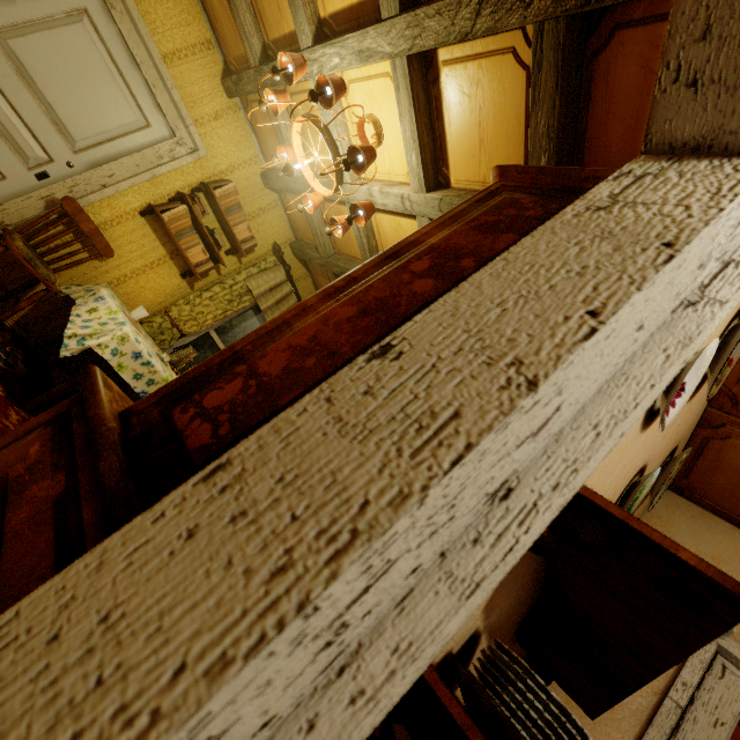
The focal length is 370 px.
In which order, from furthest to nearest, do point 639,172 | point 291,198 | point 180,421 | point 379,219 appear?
point 291,198 → point 379,219 → point 639,172 → point 180,421

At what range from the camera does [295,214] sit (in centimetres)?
429

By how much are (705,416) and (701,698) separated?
4.22 feet

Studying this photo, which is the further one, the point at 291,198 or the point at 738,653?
the point at 291,198

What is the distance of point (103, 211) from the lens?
343 cm

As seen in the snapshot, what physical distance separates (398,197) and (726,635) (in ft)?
8.35

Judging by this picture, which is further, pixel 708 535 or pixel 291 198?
pixel 291 198

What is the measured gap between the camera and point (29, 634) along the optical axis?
0.36 meters

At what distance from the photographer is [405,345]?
1.75ft

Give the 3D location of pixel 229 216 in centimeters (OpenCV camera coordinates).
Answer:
(-147, -160, 387)

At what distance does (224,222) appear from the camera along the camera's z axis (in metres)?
3.94

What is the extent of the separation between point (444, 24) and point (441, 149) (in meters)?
0.60

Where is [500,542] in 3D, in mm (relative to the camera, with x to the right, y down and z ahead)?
(159, 211, 451)

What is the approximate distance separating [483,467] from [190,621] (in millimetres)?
324

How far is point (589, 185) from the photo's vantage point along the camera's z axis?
0.96m

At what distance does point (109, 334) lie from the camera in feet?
8.55

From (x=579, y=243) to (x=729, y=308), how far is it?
0.32 metres

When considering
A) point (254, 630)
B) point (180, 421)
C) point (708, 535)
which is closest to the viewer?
point (254, 630)

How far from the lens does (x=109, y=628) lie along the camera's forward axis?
13.5 inches

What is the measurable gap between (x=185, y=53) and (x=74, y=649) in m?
4.52

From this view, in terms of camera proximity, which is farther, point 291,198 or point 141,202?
point 291,198

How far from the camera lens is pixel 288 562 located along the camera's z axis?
35 centimetres

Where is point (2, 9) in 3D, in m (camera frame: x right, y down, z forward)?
(-2.65, -2.60, 2.67)
